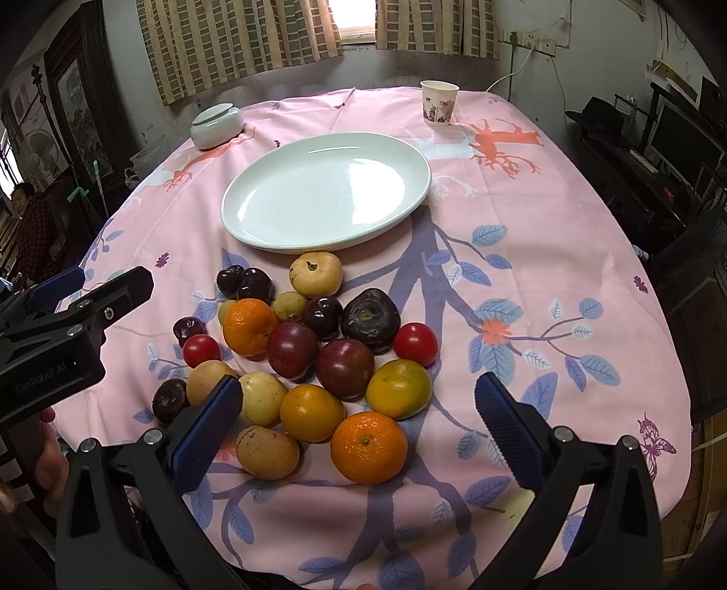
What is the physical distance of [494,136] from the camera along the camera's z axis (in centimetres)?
38.6

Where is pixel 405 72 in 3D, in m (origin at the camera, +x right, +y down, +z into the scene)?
(0.195, -0.946, 0.880)

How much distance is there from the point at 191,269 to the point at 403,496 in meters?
0.31

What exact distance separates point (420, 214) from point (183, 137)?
1563 mm

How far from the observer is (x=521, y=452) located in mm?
66

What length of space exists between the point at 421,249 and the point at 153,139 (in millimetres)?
1773

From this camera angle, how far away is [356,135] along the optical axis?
371 millimetres

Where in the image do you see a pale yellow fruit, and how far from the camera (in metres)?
(316, 273), 0.228 metres

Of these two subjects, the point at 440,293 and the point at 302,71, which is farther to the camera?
the point at 302,71

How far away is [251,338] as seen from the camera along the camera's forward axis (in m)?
0.20

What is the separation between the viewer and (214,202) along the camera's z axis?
1.194ft

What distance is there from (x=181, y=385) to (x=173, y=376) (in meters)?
0.03

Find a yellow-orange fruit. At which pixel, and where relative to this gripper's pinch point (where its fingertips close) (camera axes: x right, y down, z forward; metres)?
[311, 412], offset (-0.029, 0.032, 0.025)

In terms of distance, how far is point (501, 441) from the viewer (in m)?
0.08

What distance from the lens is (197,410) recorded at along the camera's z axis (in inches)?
3.01

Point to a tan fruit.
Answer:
(267, 452)

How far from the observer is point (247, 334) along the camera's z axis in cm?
19.4

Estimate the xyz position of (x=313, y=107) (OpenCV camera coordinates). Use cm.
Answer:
(-11.4, -46.5, 56.5)

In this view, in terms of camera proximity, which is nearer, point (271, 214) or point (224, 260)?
point (224, 260)
